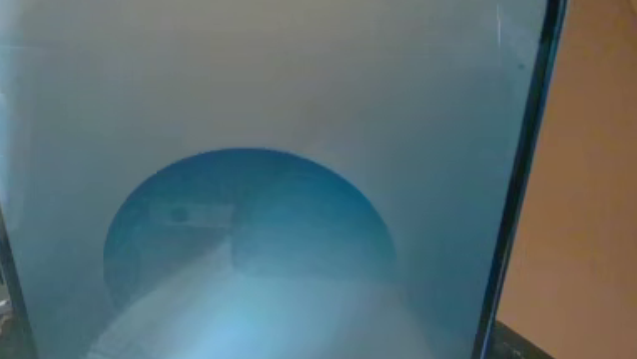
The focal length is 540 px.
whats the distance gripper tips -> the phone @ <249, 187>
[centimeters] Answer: Approximately 4 centimeters.
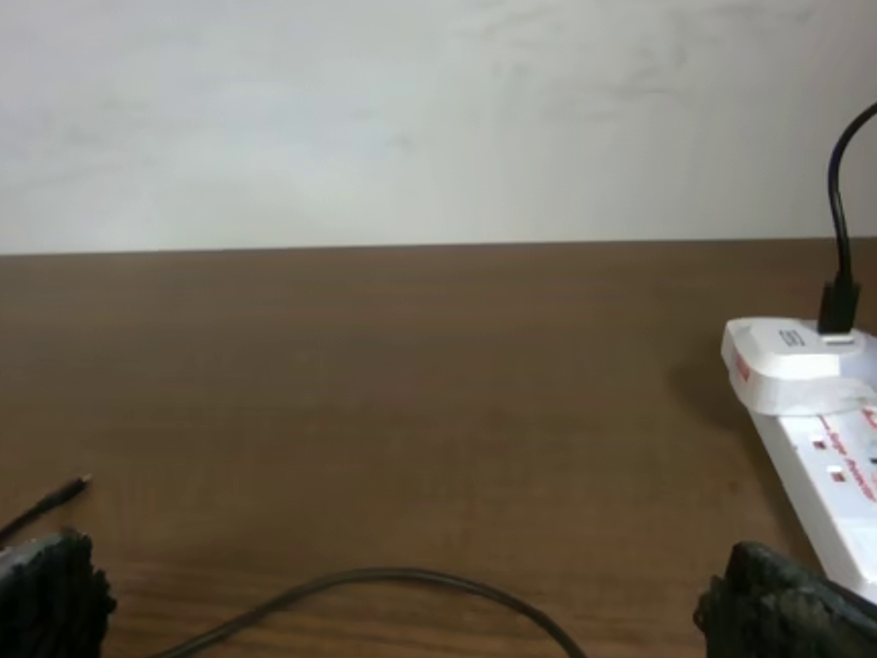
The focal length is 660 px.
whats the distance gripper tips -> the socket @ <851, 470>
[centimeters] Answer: Approximately 29 centimeters.
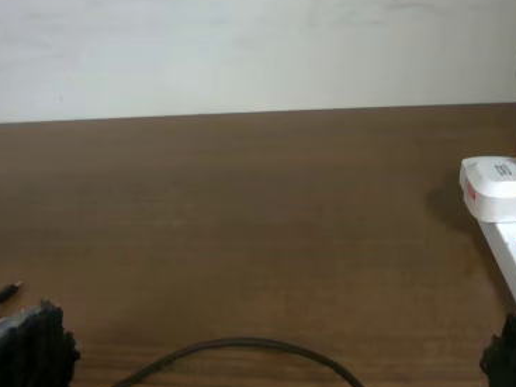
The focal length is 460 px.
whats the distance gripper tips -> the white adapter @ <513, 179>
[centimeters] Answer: Approximately 30 centimeters.
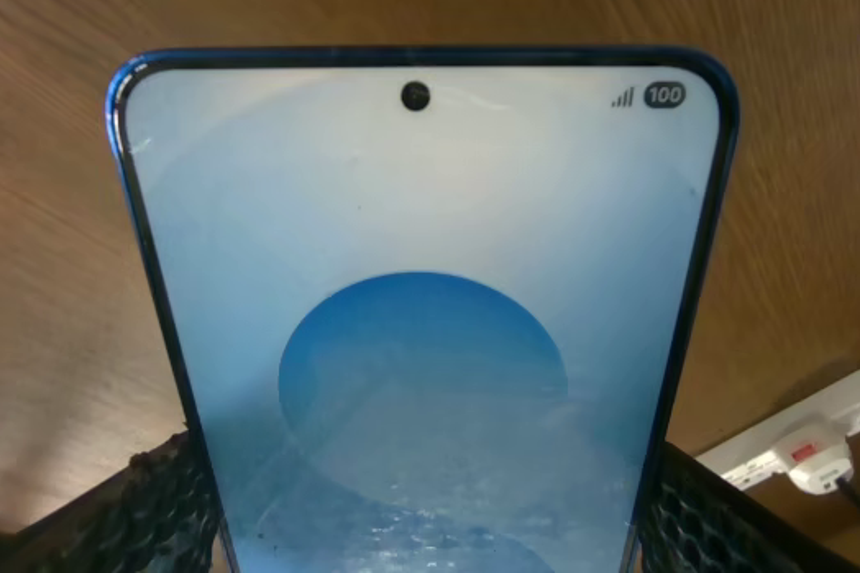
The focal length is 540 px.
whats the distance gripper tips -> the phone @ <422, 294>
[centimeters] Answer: Approximately 4 centimeters.
